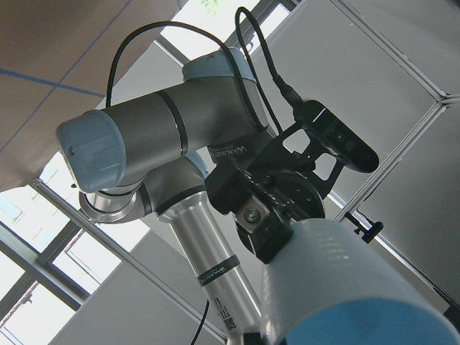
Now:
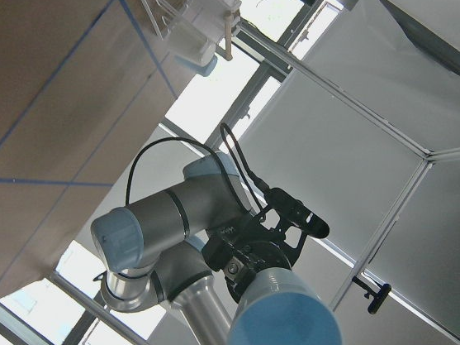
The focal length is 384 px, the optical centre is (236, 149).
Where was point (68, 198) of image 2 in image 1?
[54, 101]
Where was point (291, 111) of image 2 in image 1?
[298, 42]
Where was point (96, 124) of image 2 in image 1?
[88, 17]
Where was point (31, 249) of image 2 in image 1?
[13, 152]
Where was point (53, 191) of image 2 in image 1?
[37, 90]
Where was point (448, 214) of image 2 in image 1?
[438, 166]
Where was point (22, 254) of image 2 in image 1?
[2, 156]
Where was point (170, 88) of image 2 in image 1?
out of view
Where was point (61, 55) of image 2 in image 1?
out of view
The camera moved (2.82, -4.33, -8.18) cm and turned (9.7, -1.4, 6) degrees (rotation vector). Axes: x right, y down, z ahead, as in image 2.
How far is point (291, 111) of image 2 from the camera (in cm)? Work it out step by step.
In image 1: (298, 42)
Lens distortion: small
With the camera's turn undone = (298, 42) rotated by (-9.7, 1.4, -6) degrees = (298, 103)
Parallax in y = 103 - 111 = -8 px, too small to triangulate
Estimated depth ≈ 276.2 cm
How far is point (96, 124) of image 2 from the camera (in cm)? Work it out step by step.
In image 1: (88, 17)
Lens distortion: small
With the camera's turn undone = (88, 17) rotated by (-9.7, 1.4, -6) degrees = (95, 102)
Parallax in y = 102 - 124 = -22 px
Pixels from centre = 102 - 149 = -47 px
Depth = (focal length * move down - pixels from centre * move ahead) / parallax = (384 * (-4.33) - (-47) * (-8.18)) / (-22) = (-1662.72 - 384.46) / (-22) = -2047.18 / (-22) = 93.1 cm
